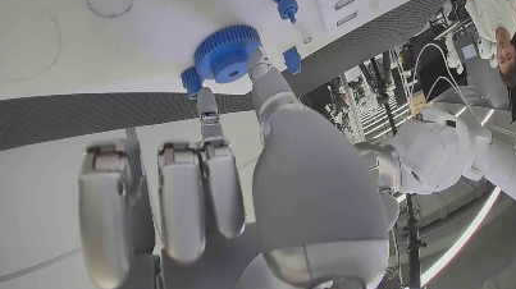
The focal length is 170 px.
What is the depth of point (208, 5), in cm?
9.8
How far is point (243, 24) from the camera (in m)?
0.13
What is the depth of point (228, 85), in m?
0.25
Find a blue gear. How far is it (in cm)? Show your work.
Pixel: (223, 56)
Opposite edges: (212, 79), (238, 26)
Span in pixels = √((238 - 212)² + (79 - 26)²) = 59 px
True span ≈ 4.5 cm
Depth = focal length × true span / span in pixels = 170 × 4.5 / 59 = 13.0 cm
